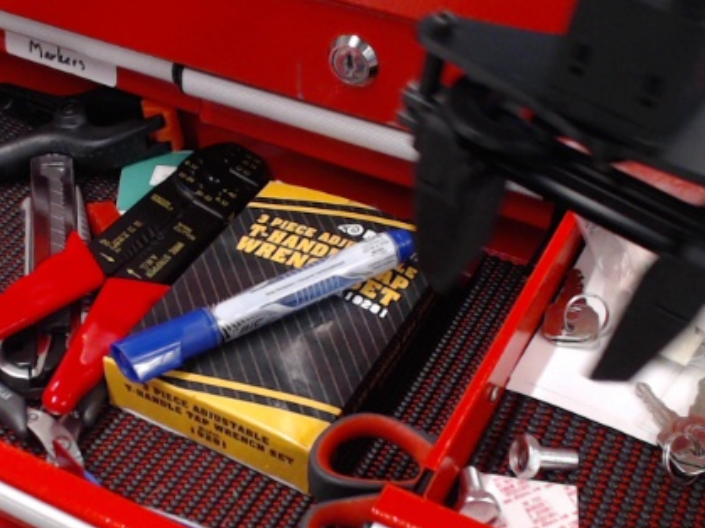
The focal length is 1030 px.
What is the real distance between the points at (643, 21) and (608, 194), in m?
0.05
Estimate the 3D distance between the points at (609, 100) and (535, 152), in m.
0.03
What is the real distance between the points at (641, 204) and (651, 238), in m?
0.008
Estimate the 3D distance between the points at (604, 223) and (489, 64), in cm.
4.6
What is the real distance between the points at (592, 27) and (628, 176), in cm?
4.5
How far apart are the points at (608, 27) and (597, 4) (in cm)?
0.5
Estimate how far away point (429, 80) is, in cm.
24.8
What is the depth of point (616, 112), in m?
0.21
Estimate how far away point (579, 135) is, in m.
0.22
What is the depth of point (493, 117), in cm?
24.8
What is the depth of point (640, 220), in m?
0.23
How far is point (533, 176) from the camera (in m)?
0.24
